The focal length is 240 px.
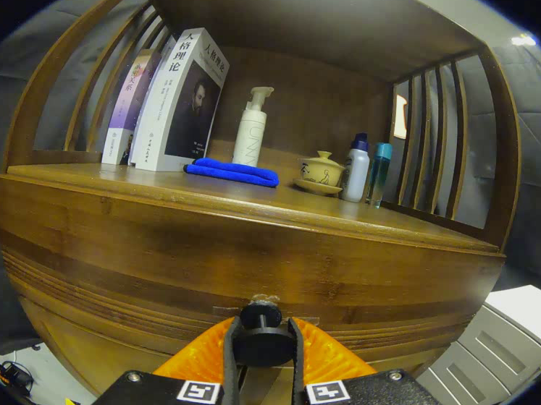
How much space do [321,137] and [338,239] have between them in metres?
0.41

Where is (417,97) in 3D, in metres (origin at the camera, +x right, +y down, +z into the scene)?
(0.304, -0.259, 0.377)

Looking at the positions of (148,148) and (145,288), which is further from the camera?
(148,148)

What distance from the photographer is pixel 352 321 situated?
0.472 feet

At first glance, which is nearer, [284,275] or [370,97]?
[284,275]

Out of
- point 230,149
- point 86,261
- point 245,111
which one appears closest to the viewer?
point 86,261

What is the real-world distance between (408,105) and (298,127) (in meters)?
0.25

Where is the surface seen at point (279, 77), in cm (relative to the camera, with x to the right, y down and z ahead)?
(2.3, -31.9, 45.4)

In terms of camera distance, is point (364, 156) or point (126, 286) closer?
point (126, 286)

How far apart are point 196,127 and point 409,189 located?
0.39 meters

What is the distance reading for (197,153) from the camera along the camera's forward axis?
0.37 metres

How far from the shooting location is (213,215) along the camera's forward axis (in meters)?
0.13

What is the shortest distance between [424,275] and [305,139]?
1.323 ft

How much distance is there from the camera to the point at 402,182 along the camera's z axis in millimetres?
405

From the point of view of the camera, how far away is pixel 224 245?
0.427 ft

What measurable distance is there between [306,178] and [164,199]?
28.2 centimetres

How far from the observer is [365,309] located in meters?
0.14

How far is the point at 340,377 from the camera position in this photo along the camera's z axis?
6.3cm

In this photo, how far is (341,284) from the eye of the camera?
139 millimetres

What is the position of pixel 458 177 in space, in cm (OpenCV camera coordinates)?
(26.9, -5.0, 26.1)

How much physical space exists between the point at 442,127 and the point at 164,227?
1.368ft

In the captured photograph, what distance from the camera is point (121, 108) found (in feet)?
0.89

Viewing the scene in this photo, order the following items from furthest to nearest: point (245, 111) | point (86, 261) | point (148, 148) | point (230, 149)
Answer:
point (230, 149) → point (245, 111) → point (148, 148) → point (86, 261)
